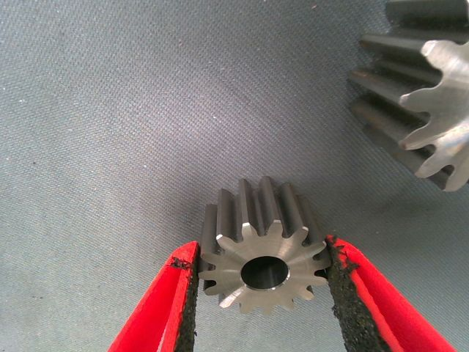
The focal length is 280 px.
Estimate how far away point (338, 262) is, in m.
0.08
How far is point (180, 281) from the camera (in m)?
0.07
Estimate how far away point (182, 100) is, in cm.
8.6
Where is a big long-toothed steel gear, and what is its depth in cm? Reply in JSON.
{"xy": [262, 253], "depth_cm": 8.1}
